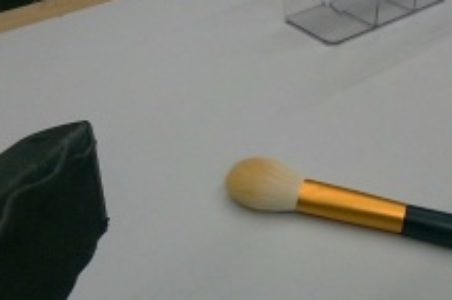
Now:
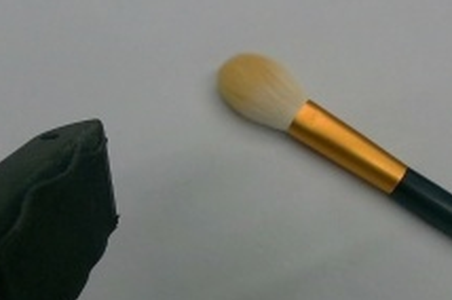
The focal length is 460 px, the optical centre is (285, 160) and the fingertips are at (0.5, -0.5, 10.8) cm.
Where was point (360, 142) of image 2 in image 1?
[360, 198]
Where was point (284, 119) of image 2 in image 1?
[289, 199]
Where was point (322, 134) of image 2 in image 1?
[325, 202]
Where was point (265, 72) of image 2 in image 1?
[262, 167]
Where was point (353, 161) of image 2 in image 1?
[359, 215]
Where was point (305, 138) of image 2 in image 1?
[312, 210]
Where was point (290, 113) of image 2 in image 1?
[293, 192]
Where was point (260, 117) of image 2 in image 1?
[270, 204]
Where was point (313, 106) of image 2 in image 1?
[312, 183]
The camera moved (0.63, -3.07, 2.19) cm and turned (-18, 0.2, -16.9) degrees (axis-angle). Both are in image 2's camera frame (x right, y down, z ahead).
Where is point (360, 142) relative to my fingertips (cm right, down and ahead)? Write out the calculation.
Match in image 1: (360, 198)
Lens distortion: small
Without the rotation = (360, 198) rotated by (18, -0.2, 16.9) degrees = (367, 74)
Shift in y = 74 − 142 = -68 px
Pixels from centre = 74 − 160 = -86 px
Depth = (focal length × move down − pixels from centre × move ahead) ÷ shift = (460 × (-3.07) − (-86) × 2.19) ÷ (-68) = (-1412.2 − (-188.34)) ÷ (-68) = -1223.86 ÷ (-68) = 18.0 cm
Right of the camera = (x − centre x) × depth ÷ focal length = (360 − 285) × 18.0 ÷ 460 = 2.9 cm
Down from the camera = (y − centre y) × depth ÷ focal length = (142 − 160) × 18.0 ÷ 460 = -0.7 cm
Offset = (right, down, depth) − fingertips = (2.9, -0.7, 18.0) − (0.5, -0.5, 10.8) = (2.4, -0.2, 7.2) cm
Would closing now pinch that exact spot? no
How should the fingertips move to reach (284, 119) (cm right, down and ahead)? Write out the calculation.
Match in image 1: (289, 199)
Lens distortion: small
Without the rotation = (289, 199) rotated by (18, -0.2, 16.9) degrees = (297, 54)
Shift in y = 54 − 119 = -65 px
Pixels from centre = 54 − 160 = -106 px
Depth = (focal length × move down − pixels from centre × move ahead) ÷ shift = (460 × (-3.07) − (-106) × 2.19) ÷ (-65) = (-1412.2 − (-232.14)) ÷ (-65) = -1180.06 ÷ (-65) = 18.2 cm
Right of the camera = (x − centre x) × depth ÷ focal length = (284 − 285) × 18.2 ÷ 460 = 0.0 cm
Down from the camera = (y − centre y) × depth ÷ focal length = (119 − 160) × 18.2 ÷ 460 = -1.6 cm
Offset = (right, down, depth) − fingertips = (0.0, -1.6, 18.2) − (0.5, -0.5, 10.8) = (-0.5, -1.1, 7.4) cm
Would closing now pinch that exact spot? no
